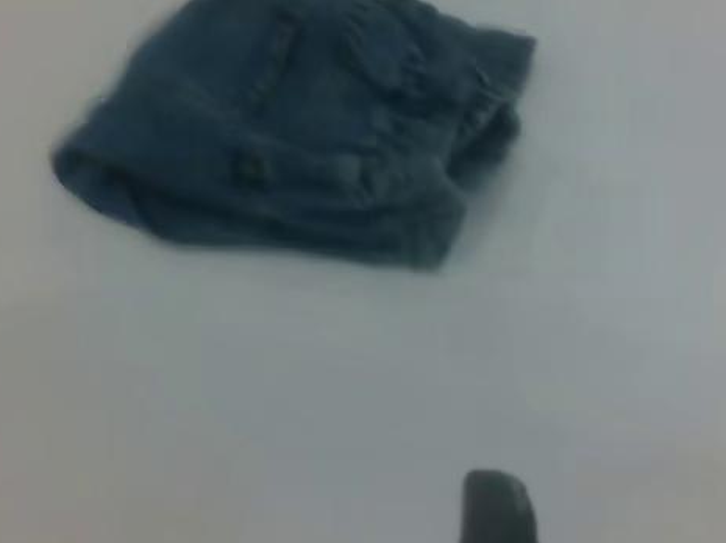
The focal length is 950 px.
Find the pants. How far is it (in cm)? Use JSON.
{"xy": [298, 117], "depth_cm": 58.9}
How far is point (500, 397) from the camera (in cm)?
52.5
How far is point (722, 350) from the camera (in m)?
0.535
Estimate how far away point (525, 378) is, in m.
0.530
